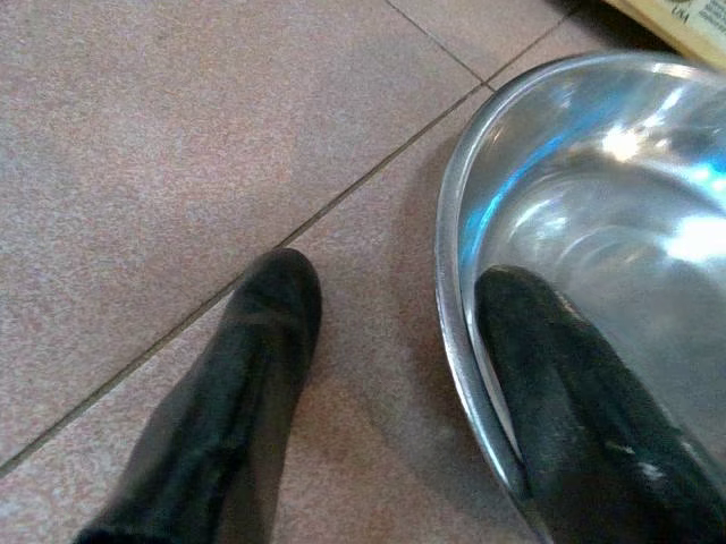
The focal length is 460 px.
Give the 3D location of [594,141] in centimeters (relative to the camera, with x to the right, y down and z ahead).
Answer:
(7.7, -4.4, 15.2)

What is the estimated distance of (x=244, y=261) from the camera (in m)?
0.113

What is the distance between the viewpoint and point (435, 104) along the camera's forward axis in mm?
165

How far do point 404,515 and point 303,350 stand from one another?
41 millimetres

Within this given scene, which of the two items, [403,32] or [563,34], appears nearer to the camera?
[403,32]

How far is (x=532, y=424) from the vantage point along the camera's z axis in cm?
7.0

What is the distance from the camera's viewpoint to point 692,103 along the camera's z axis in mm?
149

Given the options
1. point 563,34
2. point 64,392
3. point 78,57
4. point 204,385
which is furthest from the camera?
point 563,34

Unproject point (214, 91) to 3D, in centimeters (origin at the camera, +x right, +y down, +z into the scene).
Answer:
(-4.6, -5.5, 13.6)

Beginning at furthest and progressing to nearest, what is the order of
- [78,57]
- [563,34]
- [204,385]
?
1. [563,34]
2. [78,57]
3. [204,385]

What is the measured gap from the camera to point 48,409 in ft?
0.283

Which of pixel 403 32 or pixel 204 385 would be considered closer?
pixel 204 385

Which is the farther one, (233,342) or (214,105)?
(214,105)

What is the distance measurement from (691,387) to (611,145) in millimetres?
81

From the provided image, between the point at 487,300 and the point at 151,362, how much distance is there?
72 mm

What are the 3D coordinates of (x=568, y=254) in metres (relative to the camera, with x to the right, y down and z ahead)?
(0.064, -0.006, 0.143)

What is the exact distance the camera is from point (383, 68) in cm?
16.7

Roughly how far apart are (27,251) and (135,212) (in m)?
0.024

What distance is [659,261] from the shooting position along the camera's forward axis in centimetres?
14.8

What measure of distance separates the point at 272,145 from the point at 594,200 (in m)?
0.106

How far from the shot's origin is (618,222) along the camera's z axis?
0.150m

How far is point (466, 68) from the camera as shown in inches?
7.24
